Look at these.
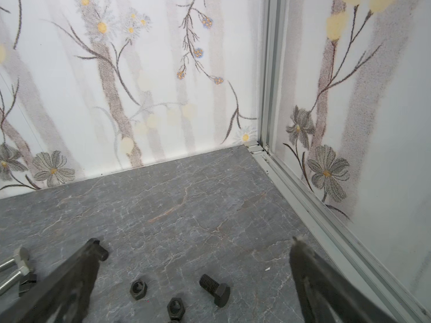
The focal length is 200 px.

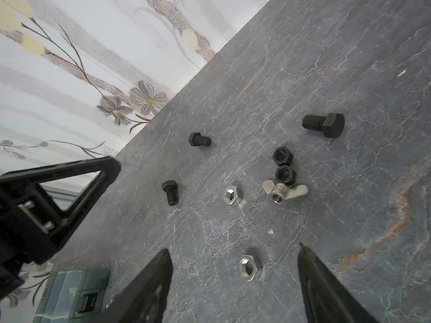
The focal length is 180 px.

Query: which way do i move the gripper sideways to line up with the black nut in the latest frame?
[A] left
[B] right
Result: [B] right
